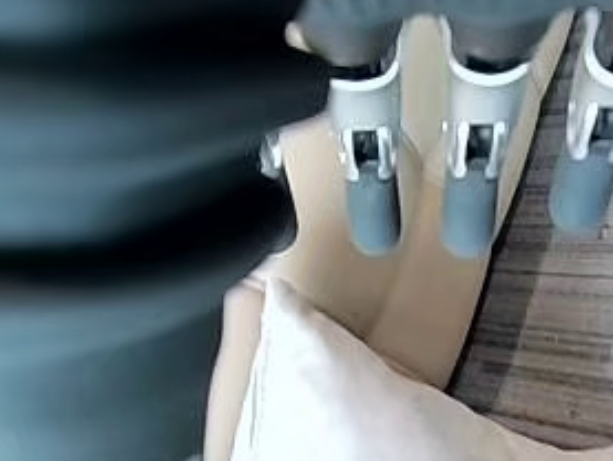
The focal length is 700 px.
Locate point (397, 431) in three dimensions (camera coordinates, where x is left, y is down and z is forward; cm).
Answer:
(-6.5, 14.3, 48.3)

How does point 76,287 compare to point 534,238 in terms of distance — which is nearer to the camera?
point 76,287

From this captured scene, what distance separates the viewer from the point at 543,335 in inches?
31.60

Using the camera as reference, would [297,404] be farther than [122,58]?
Yes

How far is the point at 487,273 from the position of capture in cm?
89.3

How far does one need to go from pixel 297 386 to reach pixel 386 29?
0.41 metres

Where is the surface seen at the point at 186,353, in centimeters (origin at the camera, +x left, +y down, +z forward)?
(1.3, 1.3, 7.3)

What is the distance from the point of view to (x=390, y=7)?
83 mm

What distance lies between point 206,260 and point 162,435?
22 mm

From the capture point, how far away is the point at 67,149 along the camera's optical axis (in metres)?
0.05

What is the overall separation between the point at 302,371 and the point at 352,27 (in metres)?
0.42

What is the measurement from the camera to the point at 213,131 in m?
0.06

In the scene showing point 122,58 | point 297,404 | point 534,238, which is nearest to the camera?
point 122,58

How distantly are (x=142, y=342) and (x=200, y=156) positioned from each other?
1.9cm

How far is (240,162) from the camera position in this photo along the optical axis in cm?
6.9

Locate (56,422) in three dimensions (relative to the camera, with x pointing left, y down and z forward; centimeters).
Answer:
(2.4, 1.8, 6.6)

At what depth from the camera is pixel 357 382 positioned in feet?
1.61

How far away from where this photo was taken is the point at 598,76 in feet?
0.43

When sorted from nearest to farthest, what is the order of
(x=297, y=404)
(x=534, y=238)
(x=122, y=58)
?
(x=122, y=58) < (x=297, y=404) < (x=534, y=238)

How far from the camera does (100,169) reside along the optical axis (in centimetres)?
5.5

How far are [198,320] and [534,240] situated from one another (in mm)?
856
